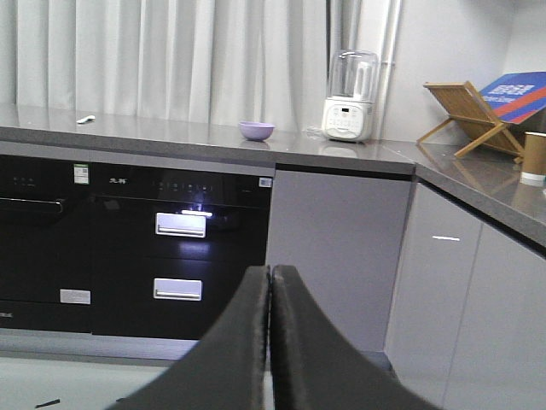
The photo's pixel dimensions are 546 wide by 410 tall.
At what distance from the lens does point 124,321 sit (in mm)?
1522

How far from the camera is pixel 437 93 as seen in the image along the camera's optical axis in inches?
72.61

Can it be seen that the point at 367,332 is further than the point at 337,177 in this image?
Yes

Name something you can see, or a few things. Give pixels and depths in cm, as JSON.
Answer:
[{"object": "lavender bowl", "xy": [257, 130], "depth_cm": 149.5}, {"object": "white blender", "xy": [350, 106], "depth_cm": 170.3}, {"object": "brown paper cup", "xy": [535, 155], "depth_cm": 125.6}, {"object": "wooden rack", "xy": [469, 112], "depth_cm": 165.9}, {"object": "grey cabinet door", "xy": [341, 257], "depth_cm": 149.1}]

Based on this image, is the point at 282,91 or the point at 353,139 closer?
the point at 353,139

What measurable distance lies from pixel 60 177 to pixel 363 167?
3.218 feet

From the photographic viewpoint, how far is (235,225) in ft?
4.723

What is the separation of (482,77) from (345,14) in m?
0.683

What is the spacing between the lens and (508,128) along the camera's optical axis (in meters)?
1.657

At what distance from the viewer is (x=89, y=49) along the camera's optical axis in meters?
1.876

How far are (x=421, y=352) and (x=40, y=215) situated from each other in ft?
4.184

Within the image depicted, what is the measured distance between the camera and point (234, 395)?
0.061 meters

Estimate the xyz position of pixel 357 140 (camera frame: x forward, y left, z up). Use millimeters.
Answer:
(1742, -352, 210)

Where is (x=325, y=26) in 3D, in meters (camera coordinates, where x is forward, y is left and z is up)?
(1.867, -0.234, 0.724)

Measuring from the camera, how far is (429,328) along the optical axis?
1.230 m

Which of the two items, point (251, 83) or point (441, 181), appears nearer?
point (441, 181)

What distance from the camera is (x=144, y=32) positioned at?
184.9 cm

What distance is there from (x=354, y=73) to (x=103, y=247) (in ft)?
3.851
